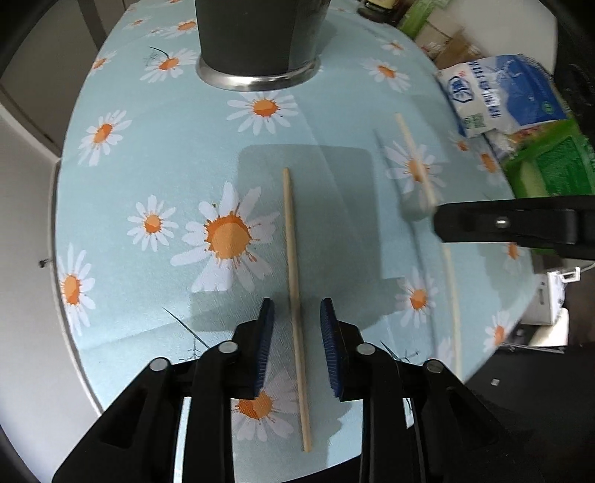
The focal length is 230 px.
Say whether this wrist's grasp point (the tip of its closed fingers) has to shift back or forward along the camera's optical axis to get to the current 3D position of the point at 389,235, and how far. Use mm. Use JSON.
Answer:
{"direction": "forward", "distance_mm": 19}

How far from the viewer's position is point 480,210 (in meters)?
0.077

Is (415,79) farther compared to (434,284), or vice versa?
(415,79)

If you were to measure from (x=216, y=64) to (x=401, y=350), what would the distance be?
26.4 cm

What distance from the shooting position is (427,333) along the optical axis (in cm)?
14.3

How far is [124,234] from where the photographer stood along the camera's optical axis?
12.1 centimetres

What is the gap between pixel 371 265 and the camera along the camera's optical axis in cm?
14.4

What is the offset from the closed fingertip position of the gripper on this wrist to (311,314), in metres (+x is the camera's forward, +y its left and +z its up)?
(0.002, -0.007, -0.004)

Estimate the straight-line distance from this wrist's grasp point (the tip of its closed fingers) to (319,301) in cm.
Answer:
1.4

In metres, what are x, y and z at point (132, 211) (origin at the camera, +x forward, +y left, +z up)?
(0.124, 0.113, 0.025)

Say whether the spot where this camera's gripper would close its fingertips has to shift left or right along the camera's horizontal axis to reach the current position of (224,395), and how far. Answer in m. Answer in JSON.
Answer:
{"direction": "left", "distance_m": 0.023}

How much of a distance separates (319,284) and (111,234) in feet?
0.478

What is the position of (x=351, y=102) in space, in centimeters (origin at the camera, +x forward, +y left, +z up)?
(16.7, -4.5, 12.7)

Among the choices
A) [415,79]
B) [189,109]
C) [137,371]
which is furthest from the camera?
[415,79]

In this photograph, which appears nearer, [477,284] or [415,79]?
[477,284]

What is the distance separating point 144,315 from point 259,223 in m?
0.095

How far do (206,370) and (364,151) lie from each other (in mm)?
169

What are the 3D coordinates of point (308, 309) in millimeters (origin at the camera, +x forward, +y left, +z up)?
(133, -6, -36)

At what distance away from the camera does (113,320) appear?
11.0 cm

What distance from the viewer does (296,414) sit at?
0.120m

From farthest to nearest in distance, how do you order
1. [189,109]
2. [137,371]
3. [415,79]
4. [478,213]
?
[415,79]
[189,109]
[137,371]
[478,213]

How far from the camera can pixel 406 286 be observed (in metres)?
0.146

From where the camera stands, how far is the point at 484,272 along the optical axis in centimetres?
16.2

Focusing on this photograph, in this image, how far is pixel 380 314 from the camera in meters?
0.139

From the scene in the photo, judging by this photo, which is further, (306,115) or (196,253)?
(306,115)

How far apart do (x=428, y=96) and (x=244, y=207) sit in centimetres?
24.5

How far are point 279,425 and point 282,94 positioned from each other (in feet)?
0.807
